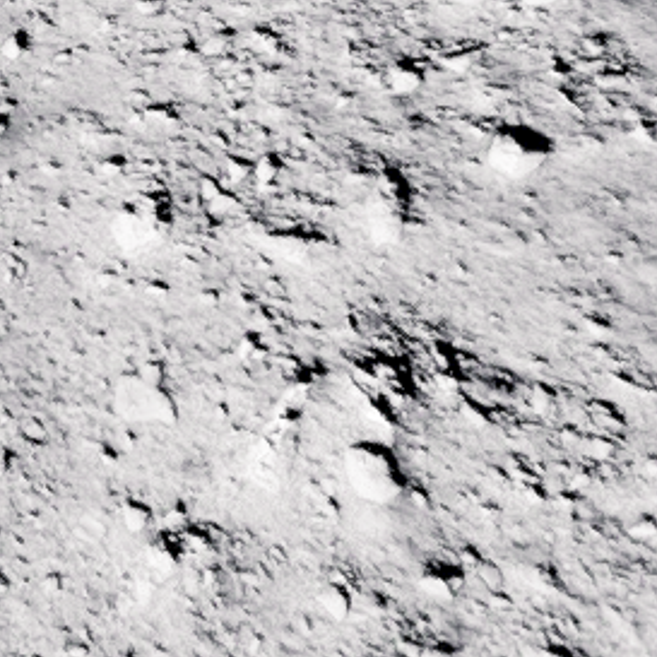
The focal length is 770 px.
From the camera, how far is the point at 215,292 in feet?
3.58

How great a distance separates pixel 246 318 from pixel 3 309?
378 mm

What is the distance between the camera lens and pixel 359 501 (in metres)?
0.95

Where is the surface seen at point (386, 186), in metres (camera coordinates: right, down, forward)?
(0.07, -0.21, 1.15)

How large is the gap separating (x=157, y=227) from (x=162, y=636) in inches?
23.0

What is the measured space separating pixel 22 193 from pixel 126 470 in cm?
52

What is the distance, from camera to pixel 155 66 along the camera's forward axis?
1300mm

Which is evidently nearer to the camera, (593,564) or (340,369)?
(593,564)

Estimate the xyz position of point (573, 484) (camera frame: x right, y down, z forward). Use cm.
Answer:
(27, 18, 94)

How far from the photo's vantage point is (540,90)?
119cm

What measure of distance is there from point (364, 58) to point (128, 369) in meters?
0.63

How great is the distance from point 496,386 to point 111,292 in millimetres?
545

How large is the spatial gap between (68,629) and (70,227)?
1.96 feet

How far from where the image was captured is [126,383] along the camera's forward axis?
1.03 meters

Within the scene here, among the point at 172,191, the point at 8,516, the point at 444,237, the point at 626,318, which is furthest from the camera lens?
the point at 172,191

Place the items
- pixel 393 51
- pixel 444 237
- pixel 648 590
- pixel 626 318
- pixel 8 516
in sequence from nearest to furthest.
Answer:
pixel 648 590 → pixel 8 516 → pixel 626 318 → pixel 444 237 → pixel 393 51

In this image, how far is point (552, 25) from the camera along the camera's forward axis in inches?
48.9

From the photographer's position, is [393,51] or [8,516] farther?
[393,51]

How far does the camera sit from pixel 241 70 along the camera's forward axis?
4.19 feet

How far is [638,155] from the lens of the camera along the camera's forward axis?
1.13 m

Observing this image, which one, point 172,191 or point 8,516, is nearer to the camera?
point 8,516

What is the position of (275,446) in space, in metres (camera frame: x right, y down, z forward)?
(-0.07, 0.15, 0.98)

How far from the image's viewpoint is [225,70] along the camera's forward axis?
1.28 metres
